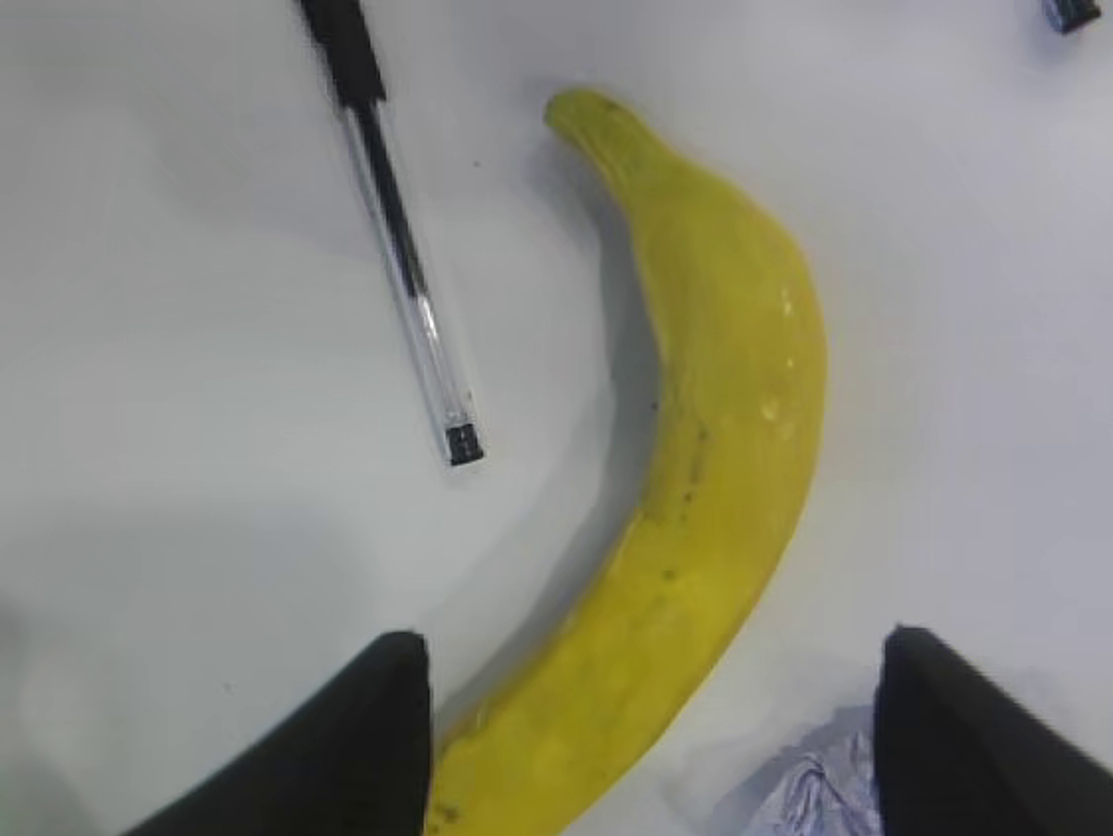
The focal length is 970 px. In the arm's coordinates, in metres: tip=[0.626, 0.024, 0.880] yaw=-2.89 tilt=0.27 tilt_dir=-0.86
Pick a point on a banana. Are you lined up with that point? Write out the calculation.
Banana: pixel (733, 306)
Going straight down, the gripper lands at: (691, 563)
Offset right in the picture ≈ 0.007 m
Offset up in the picture ≈ 0.049 m
Picture right, in the arm's axes = (cos(yaw), sin(yaw)) = (cos(-2.89), sin(-2.89)) = (-0.969, -0.249)
Picture up, in the arm's axes = (-sin(yaw), cos(yaw)) = (0.249, -0.969)
Move = offset right × picture right + offset up × picture up = 0.007 × (-0.969, -0.249) + 0.049 × (0.249, -0.969) = (0.005, -0.049) m
Goal = tip + move = (0.626, 0.024) + (0.005, -0.049) = (0.631, -0.025) m
Length of the move = √(0.005² + (-0.049)²) = 0.049 m
Lined up (within 0.02 m)? 0.049 ≥ 0.02, so no
